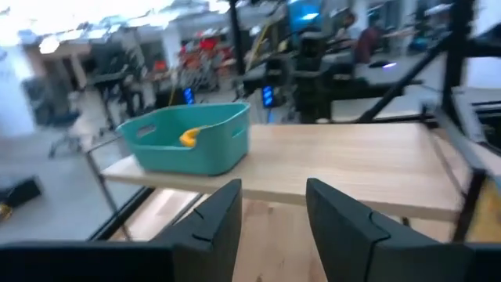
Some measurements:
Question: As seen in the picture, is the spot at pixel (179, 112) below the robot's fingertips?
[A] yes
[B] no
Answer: B

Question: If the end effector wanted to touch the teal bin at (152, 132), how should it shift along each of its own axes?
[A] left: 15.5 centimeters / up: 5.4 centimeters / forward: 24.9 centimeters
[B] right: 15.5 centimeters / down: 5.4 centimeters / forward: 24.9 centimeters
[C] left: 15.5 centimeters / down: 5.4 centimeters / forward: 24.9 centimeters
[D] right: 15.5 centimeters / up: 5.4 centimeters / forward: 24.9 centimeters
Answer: C

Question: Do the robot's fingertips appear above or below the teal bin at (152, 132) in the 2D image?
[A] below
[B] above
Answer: A

